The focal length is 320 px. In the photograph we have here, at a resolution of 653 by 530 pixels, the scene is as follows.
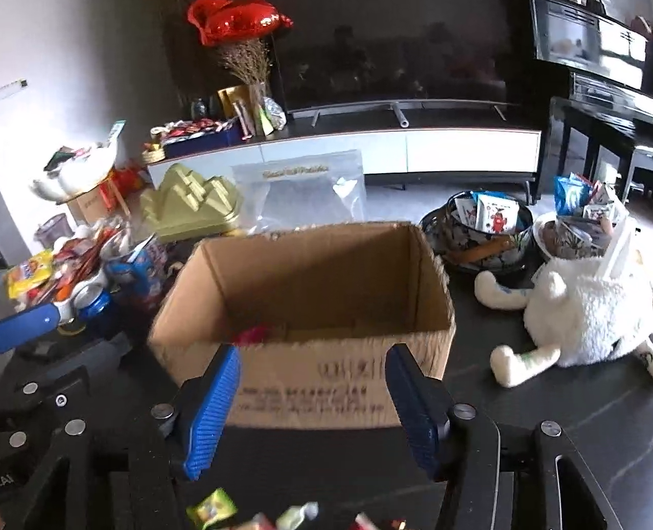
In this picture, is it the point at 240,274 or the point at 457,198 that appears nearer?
the point at 240,274

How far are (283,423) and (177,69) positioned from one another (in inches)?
74.47

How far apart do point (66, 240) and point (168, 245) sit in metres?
0.31

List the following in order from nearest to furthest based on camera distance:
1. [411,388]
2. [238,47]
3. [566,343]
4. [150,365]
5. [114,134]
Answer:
[411,388] → [566,343] → [150,365] → [114,134] → [238,47]

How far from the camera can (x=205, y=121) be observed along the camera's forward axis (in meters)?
1.42

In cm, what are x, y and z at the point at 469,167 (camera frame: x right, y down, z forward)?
(65.7, -44.5, 128.9)

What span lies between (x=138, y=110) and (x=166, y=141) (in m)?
1.87

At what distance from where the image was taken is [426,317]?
286 mm

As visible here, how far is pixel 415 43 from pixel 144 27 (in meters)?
3.07

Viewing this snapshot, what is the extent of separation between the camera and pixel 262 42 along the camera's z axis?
48.32 inches

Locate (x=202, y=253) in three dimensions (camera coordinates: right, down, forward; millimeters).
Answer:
(-137, -13, 330)

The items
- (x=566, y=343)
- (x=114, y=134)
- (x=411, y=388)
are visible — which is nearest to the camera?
(x=411, y=388)

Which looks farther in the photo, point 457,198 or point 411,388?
point 457,198

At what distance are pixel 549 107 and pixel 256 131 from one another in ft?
4.62

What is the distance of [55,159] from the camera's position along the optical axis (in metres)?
0.40

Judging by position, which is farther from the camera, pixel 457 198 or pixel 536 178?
pixel 536 178

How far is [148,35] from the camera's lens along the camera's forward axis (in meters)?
2.40

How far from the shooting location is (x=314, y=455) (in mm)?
276

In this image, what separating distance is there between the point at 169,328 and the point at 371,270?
0.701 feet

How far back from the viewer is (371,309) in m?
0.38

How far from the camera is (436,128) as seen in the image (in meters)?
1.20

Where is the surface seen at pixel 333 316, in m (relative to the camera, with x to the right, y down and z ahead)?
(0.009, 0.063, 0.385)

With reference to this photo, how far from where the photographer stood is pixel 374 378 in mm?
217
